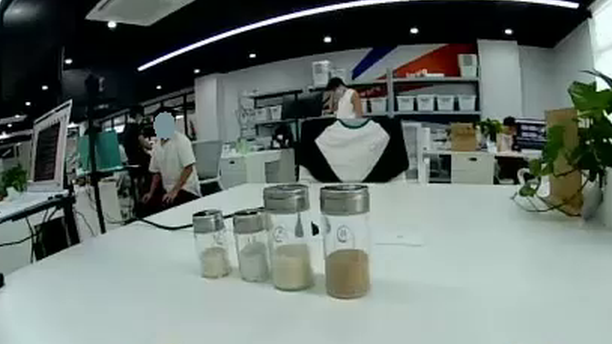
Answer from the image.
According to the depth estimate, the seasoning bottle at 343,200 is 0.321 m from the camera.
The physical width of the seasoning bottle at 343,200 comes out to 0.049 m.
